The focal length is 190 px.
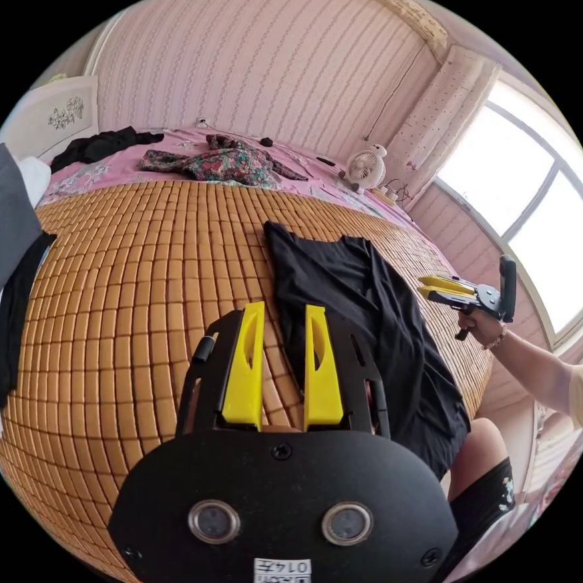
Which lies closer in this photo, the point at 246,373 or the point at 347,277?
the point at 246,373

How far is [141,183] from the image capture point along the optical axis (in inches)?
14.34

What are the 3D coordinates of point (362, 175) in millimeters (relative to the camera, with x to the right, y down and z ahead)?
(405, -665, 914)

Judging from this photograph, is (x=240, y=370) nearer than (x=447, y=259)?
Yes

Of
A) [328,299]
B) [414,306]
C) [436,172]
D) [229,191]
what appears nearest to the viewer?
[328,299]

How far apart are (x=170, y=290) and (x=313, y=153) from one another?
1.58 meters

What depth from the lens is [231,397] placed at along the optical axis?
63mm

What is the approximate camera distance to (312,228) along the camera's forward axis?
47.8 cm

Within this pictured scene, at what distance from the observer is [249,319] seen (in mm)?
102

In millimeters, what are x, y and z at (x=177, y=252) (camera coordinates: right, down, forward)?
(-190, -67, 276)

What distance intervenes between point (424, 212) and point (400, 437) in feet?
6.34

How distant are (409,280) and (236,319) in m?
0.60

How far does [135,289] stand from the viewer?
212mm

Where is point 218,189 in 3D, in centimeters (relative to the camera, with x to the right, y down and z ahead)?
(-19.8, -28.1, 45.4)

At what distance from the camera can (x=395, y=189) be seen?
1.49m

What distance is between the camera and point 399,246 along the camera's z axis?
2.221 ft

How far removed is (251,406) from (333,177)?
3.899ft

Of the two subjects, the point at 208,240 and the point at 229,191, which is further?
the point at 229,191

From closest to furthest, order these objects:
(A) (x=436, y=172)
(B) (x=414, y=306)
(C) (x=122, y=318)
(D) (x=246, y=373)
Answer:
1. (D) (x=246, y=373)
2. (C) (x=122, y=318)
3. (B) (x=414, y=306)
4. (A) (x=436, y=172)

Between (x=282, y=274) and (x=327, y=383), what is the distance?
0.804 ft

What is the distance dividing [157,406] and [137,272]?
0.636 ft

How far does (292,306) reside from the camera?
27.4cm

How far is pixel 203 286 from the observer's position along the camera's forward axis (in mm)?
258
